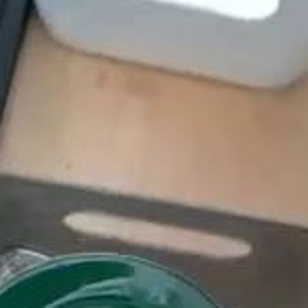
Question: Tell me if pixel 205,174 is beyond 20 centimetres from the camera. (Y/N)
Answer: Y

Question: Depth order question: does pixel 300,241 come after pixel 23,37 going away from the camera? (Y/N)
Answer: N

Question: Is pixel 263,11 nearer to the camera than pixel 294,172, or the other way round?
Answer: pixel 263,11

Question: So how far away from us is pixel 304,166 in this picture, in cm? Number only.
Answer: 29.3

Question: Quick one: depth of pixel 150,107, in cm? Number only.
Answer: 29.2

Question: distance from pixel 294,172 to pixel 263,11, in cm? Number only.
Answer: 7.3

Question: Measure how far pixel 304,166 and pixel 300,241 are from each other. Use cm. Number only.
Answer: 10.2

